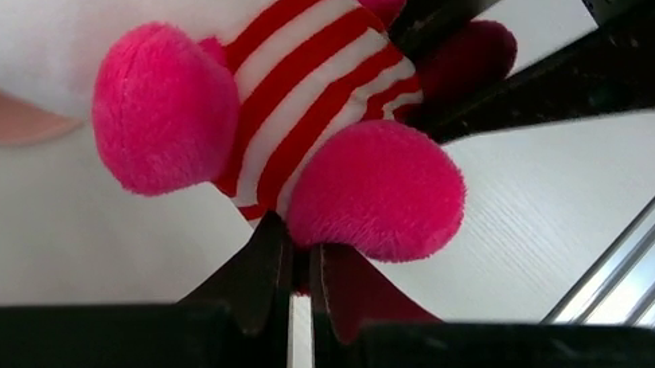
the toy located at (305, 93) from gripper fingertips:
4.5 cm
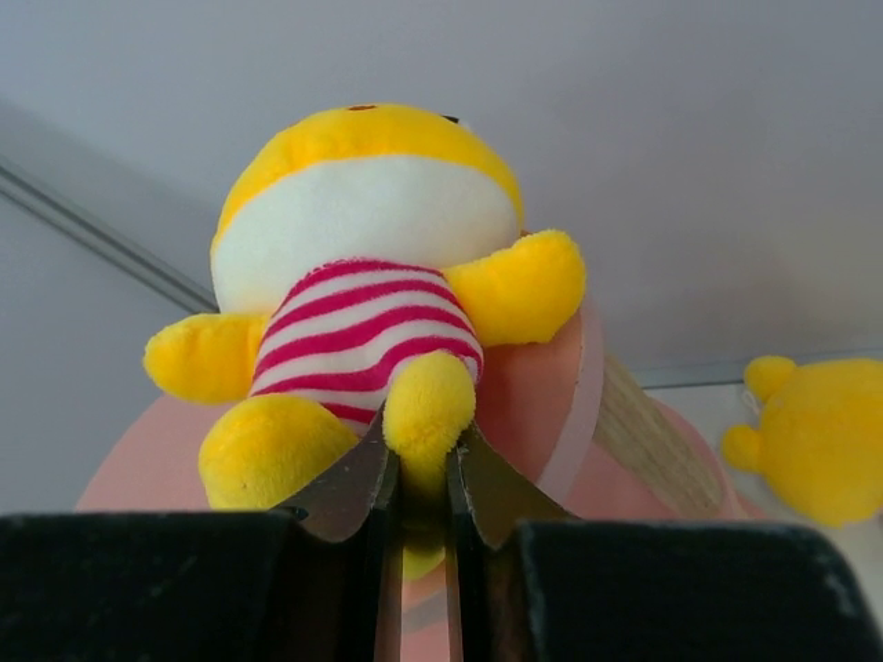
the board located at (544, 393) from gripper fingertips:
4.4 cm
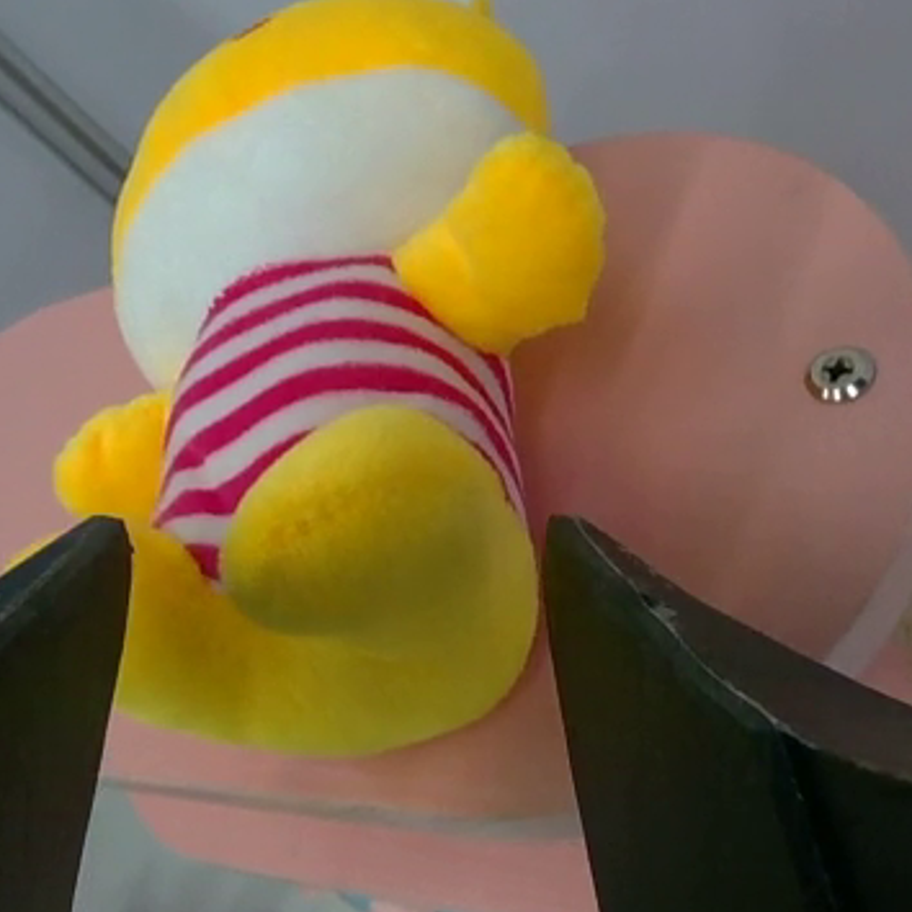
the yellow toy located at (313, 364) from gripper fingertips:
2.8 cm
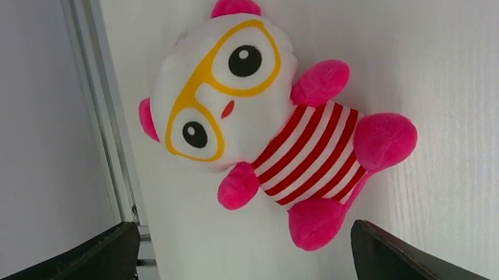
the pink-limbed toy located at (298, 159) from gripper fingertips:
11.9 cm
